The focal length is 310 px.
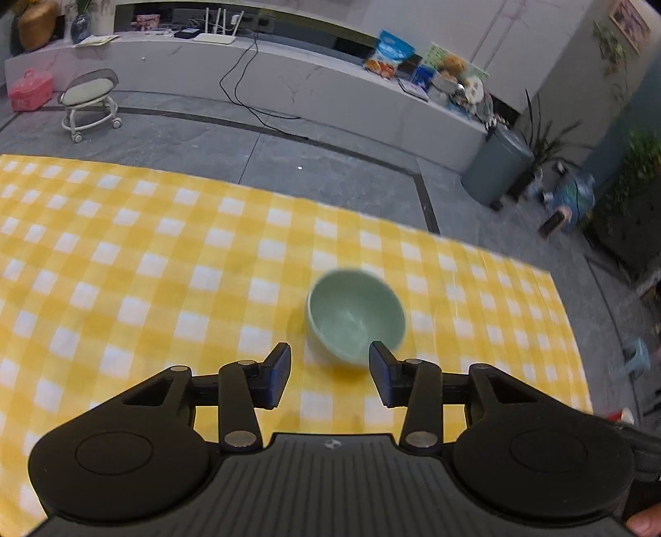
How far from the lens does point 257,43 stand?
1.146 metres

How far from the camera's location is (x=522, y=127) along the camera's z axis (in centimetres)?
151.3

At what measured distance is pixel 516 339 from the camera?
0.399 metres

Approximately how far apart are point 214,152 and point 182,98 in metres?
0.537

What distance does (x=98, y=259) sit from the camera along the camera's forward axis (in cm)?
26.5

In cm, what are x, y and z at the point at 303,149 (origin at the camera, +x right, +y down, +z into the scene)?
(-12.0, -53.7, 123.0)

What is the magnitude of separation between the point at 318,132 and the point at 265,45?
539mm

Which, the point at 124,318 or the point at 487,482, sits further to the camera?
the point at 124,318

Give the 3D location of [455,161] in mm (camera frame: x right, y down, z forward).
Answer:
(688, -638, 1535)

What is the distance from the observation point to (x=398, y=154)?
147.6cm

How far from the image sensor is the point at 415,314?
36.3 cm

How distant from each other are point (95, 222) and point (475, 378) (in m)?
0.399

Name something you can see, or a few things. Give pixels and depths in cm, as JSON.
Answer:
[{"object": "green bowl", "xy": [356, 316], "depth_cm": 31.4}]

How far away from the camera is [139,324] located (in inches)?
9.77

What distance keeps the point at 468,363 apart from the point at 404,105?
136.3 centimetres

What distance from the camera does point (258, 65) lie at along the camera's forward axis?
3.774ft

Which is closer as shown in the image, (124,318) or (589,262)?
(124,318)
